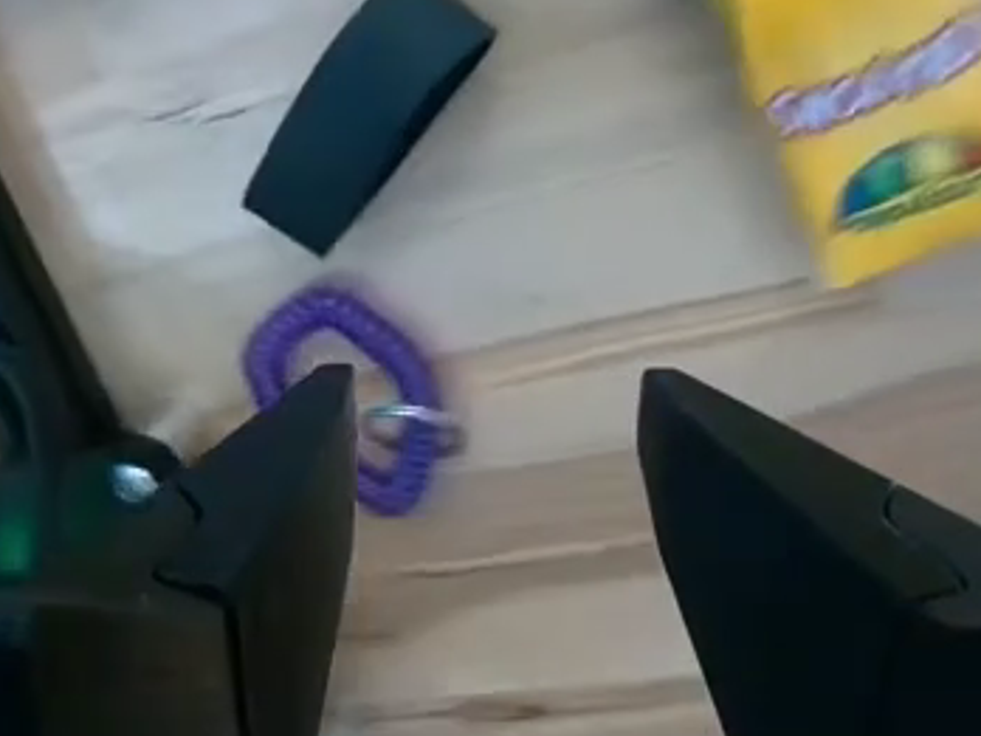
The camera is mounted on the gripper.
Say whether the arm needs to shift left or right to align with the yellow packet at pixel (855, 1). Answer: right
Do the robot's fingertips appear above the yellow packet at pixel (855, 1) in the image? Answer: no
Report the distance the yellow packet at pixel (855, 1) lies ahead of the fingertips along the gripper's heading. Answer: 52 millimetres
